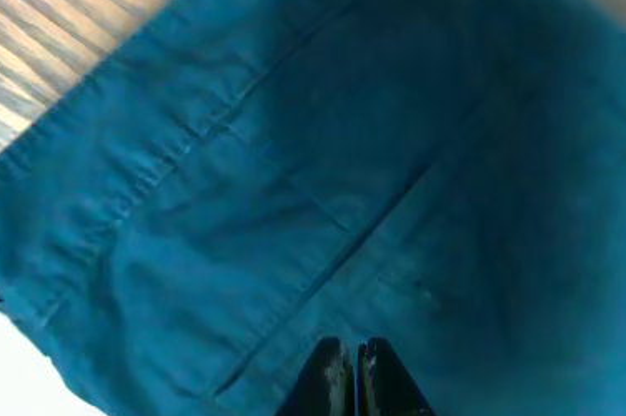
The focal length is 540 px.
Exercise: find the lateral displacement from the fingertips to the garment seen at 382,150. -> Best guess: 0.4 inches to the right.
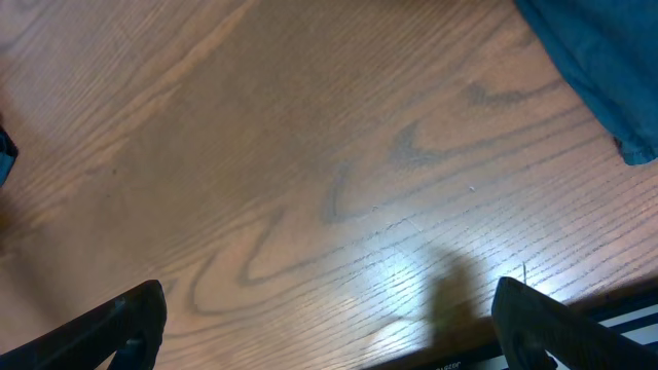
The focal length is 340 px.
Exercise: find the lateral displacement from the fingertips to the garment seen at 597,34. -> Best guess: 7.5 inches to the right.
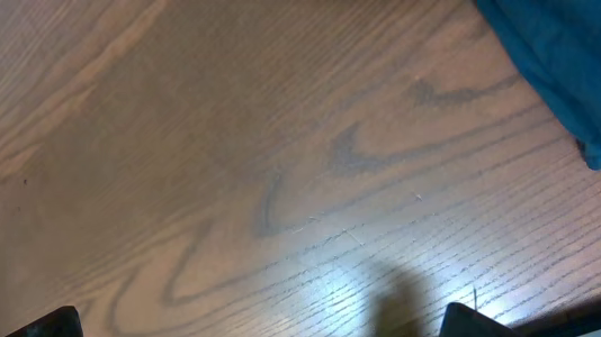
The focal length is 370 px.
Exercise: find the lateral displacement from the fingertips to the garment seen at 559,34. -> Best guess: 7.4 inches to the right.
